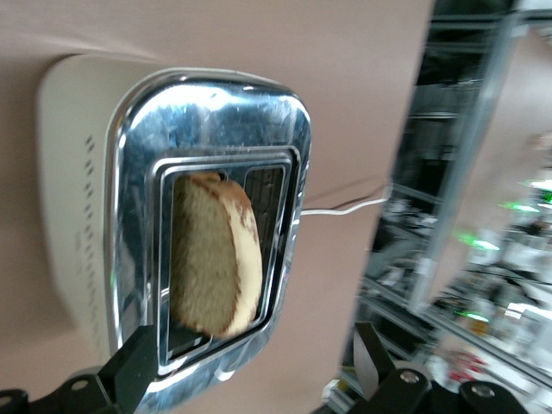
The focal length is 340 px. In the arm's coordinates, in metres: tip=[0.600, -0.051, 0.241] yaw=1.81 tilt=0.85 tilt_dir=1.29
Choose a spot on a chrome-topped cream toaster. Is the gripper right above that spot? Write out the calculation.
Chrome-topped cream toaster: at (129, 207)
Where the gripper would land: (170, 258)
Gap right in the image ~ -0.020 m
Gap up in the image ~ 0.049 m
Image right, in the arm's axes = (cos(yaw), sin(yaw)) = (cos(1.81), sin(1.81)) = (-0.237, 0.972)
Image up, in the arm's axes = (-sin(yaw), cos(yaw)) = (-0.972, -0.237)
Move = gap right * image right + gap up * image up = -0.020 * (-0.237, 0.972) + 0.049 * (-0.972, -0.237) = (-0.043, -0.031) m
Target = tip + move = (0.600, -0.051) + (-0.043, -0.031) = (0.557, -0.082) m
Distance to move = sqrt((-0.043)**2 + (-0.031)**2) = 0.053 m
Lined up (within 0.02 m)? 0.053 >= 0.02, so no
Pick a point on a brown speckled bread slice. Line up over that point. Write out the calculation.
Brown speckled bread slice: at (214, 255)
Where the gripper would land: (170, 258)
Gap right in the image ~ 0.018 m
Gap up in the image ~ 0.006 m
Image right, in the arm's axes = (cos(yaw), sin(yaw)) = (cos(1.81), sin(1.81)) = (-0.237, 0.972)
Image up, in the arm's axes = (-sin(yaw), cos(yaw)) = (-0.972, -0.237)
Move = gap right * image right + gap up * image up = 0.018 * (-0.237, 0.972) + 0.006 * (-0.972, -0.237) = (-0.010, 0.016) m
Target = tip + move = (0.600, -0.051) + (-0.010, 0.016) = (0.590, -0.035) m
Distance to move = sqrt((-0.010)**2 + 0.016**2) = 0.019 m
Lined up to begin with (within 0.02 m)? 0.019 < 0.02, so yes
